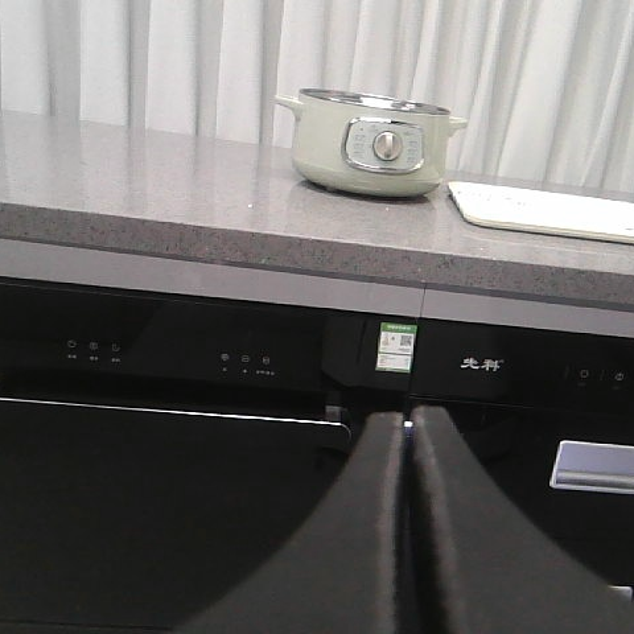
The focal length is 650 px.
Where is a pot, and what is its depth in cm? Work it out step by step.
Position in the image: (362, 144)
Opposite edges: (293, 135), (445, 154)
Size in the image = sqrt((445 - 293)^2 + (154 - 135)^2) = 153 px
Actual size: about 23.1 cm
Depth = focal length * actual size / size in the image = 650 * 23.1 / 153 = 98.1 cm
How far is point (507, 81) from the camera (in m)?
1.33
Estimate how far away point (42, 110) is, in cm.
129.3
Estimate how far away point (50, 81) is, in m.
1.29
